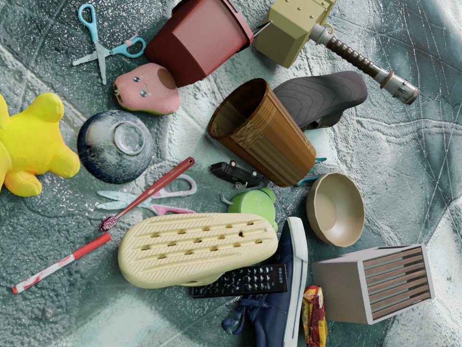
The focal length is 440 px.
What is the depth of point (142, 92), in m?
0.672
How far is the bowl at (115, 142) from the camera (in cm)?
65.3
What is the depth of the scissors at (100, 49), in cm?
69.2
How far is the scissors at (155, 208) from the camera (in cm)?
69.2
